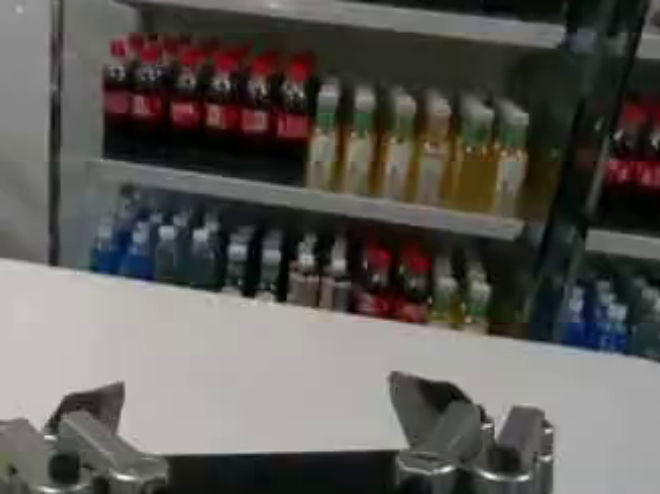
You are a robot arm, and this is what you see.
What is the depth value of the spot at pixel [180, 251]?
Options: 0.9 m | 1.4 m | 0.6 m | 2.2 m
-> 1.4 m
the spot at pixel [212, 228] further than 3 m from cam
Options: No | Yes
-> No
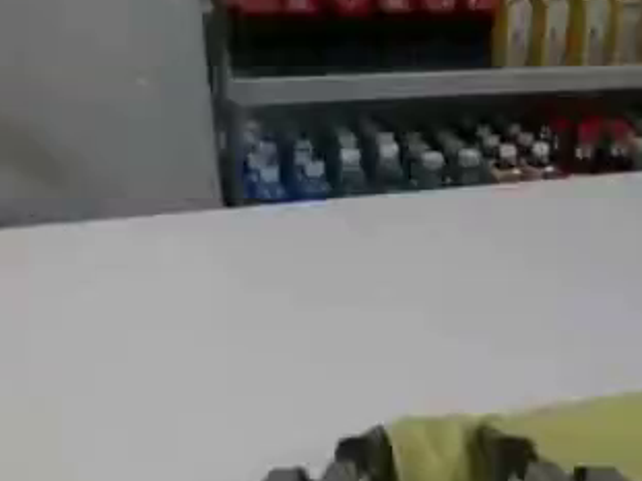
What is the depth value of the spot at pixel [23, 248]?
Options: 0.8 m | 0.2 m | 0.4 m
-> 0.4 m
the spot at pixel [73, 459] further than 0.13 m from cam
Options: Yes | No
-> Yes
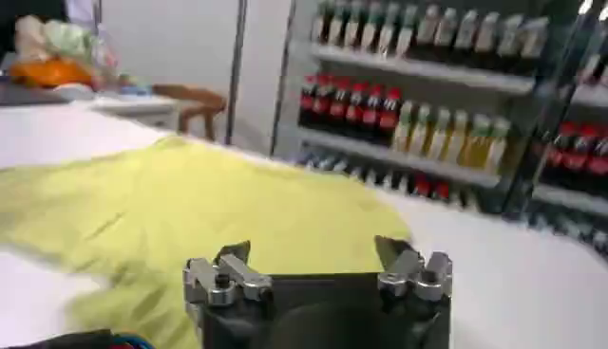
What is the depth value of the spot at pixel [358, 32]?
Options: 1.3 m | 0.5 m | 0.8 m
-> 1.3 m
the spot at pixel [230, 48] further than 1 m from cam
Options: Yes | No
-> Yes
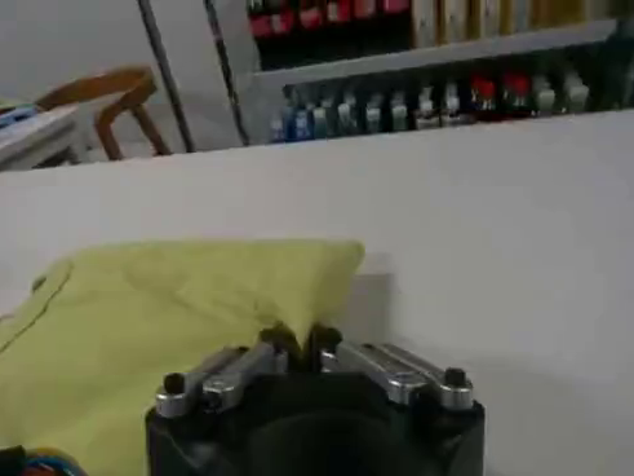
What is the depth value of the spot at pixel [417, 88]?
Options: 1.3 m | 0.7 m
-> 1.3 m
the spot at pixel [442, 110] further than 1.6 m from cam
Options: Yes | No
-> No
